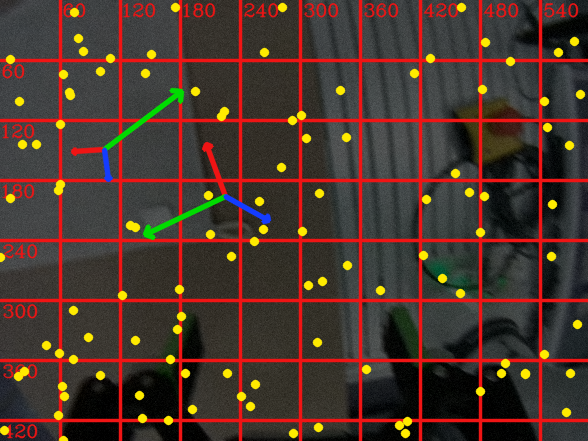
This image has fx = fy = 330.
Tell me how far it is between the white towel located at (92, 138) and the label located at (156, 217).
0.112 m

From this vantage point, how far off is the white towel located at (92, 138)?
0.299 m

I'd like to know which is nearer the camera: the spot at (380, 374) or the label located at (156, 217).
the label located at (156, 217)

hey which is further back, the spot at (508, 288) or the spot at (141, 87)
the spot at (508, 288)

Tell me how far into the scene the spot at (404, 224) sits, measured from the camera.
0.481 m

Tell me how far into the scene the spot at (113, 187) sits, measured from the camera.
0.316 m

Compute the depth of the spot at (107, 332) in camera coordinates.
0.373 m

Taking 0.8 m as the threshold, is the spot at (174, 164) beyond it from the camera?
no

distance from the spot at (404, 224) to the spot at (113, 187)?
0.395 m

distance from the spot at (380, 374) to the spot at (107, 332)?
0.470 m

